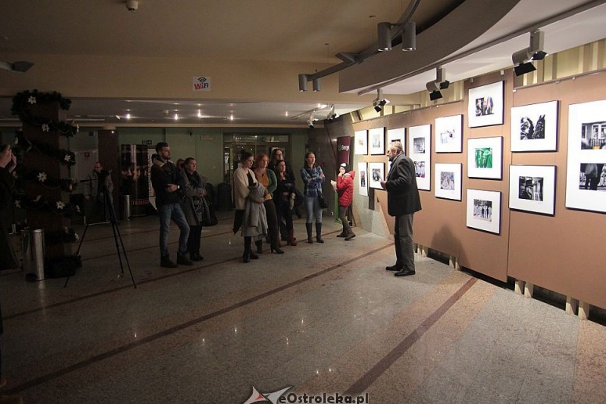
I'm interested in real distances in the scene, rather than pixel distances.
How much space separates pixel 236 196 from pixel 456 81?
353 centimetres

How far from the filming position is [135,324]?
4196 millimetres

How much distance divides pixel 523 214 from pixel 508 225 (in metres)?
0.26

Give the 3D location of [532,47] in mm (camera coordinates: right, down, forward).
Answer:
(1960, -1324, 3716)

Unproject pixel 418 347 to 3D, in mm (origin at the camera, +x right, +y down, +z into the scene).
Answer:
(965, 1214, 3612)

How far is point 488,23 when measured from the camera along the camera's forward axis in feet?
12.2

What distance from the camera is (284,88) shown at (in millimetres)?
7223

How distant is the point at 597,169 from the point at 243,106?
6503 millimetres

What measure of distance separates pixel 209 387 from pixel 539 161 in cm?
393

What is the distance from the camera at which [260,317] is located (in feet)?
14.3

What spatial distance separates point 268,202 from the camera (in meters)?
6.92

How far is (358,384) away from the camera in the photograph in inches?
119

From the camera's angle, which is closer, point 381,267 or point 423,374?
point 423,374

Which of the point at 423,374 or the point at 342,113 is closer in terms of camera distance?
the point at 423,374

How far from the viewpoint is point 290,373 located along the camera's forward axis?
126 inches

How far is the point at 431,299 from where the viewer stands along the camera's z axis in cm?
484

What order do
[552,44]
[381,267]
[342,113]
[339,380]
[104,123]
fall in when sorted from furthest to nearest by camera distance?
1. [104,123]
2. [342,113]
3. [381,267]
4. [552,44]
5. [339,380]

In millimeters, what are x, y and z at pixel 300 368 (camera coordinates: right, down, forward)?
(-21, 1260, 3263)

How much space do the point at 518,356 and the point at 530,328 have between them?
2.29 ft

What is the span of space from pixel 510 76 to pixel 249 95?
3.89 metres

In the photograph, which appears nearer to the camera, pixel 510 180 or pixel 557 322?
pixel 557 322

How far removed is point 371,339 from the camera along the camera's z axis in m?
3.78

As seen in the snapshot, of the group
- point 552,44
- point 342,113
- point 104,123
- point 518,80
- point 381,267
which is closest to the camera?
point 552,44
